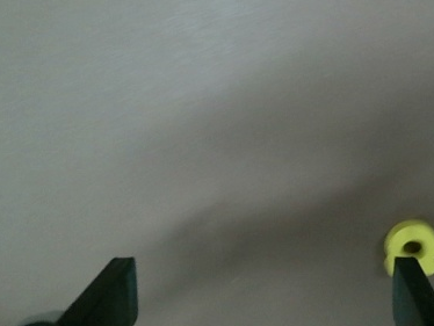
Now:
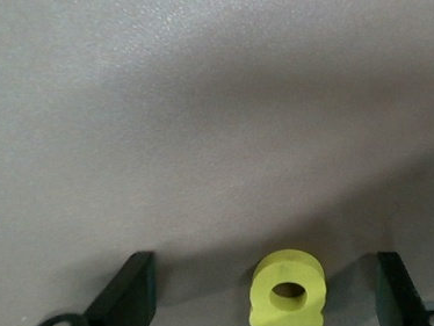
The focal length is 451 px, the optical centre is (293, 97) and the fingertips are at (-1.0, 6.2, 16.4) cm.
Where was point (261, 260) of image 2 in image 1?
[392, 228]
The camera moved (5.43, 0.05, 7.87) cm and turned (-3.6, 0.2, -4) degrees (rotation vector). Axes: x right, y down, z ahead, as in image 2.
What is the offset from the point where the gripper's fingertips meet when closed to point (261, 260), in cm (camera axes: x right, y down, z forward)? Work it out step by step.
Same point in image 1: (392, 228)
Lens distortion: small
Without the rotation = (392, 228) rotated by (3.6, -0.2, 4) degrees = (381, 204)
Disparity in x = 381 - 261 = 120 px
Pixels from centre = 381 - 293 = 88 px
Depth = (focal length · move right - pixels from centre · move ahead) / disparity = (451 · 5.43 - 88 · 7.87) / 120 = (2448.93 - 692.56) / 120 = 1756.37 / 120 = 14.6 cm
Right of the camera = (x - centre x) · depth / focal length = (261 - 293) · 14.6 / 451 = -1.0 cm
Down from the camera = (y - centre y) · depth / focal length = (260 - 97) · 14.6 / 451 = 5.3 cm
Offset = (right, down, depth) - fingertips = (-1.0, 5.3, 14.6) - (-1.0, 6.2, 16.4) = (0.0, -0.9, -1.8) cm
Is that point where the fingertips would close? maybe
